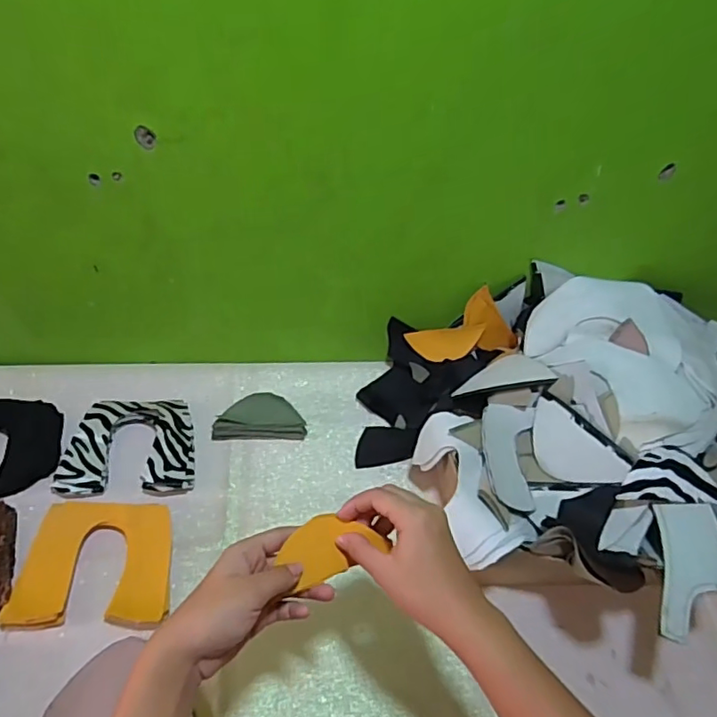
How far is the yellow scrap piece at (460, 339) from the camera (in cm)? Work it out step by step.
Edges: (413, 350), (496, 304)
Real size ≈ 12.5 cm
Size in pixels = √((496 - 413)² + (350 - 304)²) = 95 px
Focal length ≈ 560 px
Depth = focal length × real size / size in pixels = 560 × 12.5 / 95 = 73.7 cm
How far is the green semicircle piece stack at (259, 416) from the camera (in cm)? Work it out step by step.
Edges: (212, 424), (306, 424)
Real size ≈ 12.2 cm
Size in pixels = 306 - 212 = 94 px
Depth = focal length × real size / size in pixels = 560 × 12.2 / 94 = 72.7 cm
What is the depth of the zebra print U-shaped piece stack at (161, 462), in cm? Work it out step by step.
Edges: (52, 474), (195, 472)
Real size ≈ 17.4 cm
Size in pixels = √((195 - 52)² + (474 - 472)²) = 143 px
Depth = focal length × real size / size in pixels = 560 × 17.4 / 143 = 68.1 cm
